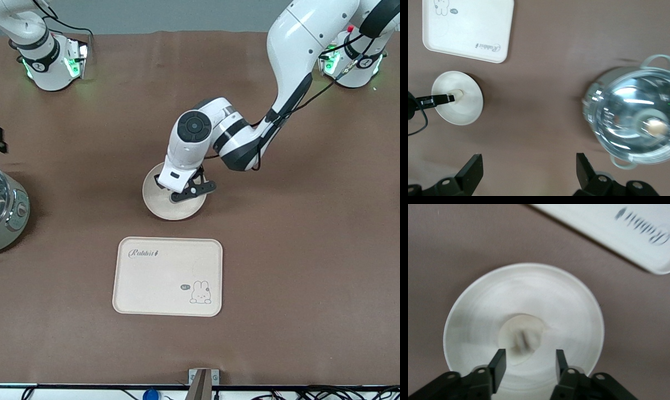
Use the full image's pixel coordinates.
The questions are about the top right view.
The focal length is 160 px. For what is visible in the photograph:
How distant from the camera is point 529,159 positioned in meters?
0.605

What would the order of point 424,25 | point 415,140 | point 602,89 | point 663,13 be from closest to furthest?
point 602,89 < point 663,13 < point 424,25 < point 415,140

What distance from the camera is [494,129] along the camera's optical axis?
59.7 cm

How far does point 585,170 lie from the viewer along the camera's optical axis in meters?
0.117

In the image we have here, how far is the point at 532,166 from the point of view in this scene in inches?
24.05

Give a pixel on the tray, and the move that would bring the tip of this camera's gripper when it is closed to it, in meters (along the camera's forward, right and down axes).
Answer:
(465,33), offset (0.365, -0.238, -0.280)

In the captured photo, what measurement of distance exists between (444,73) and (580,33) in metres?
0.474

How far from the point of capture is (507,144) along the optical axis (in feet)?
1.980

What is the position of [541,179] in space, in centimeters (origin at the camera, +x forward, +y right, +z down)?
(61.8, 0.5, 31.9)

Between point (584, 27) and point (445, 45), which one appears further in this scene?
point (445, 45)

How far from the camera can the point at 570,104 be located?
1.761ft

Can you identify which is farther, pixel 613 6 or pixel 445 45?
pixel 445 45

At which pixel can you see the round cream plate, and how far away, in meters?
(469, 109), 0.585 meters

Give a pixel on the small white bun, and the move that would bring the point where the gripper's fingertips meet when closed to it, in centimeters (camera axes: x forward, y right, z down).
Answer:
[458,95], offset (40.9, -28.5, -7.2)

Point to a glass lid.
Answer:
(631, 123)

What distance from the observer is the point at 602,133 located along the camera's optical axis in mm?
424

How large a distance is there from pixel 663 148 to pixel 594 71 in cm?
27.8

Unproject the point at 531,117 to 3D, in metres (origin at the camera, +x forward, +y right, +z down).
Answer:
(0.566, -0.032, 0.065)

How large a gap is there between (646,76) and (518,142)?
460 millimetres

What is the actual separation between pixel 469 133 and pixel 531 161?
26.5 cm

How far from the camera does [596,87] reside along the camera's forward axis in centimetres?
43.0
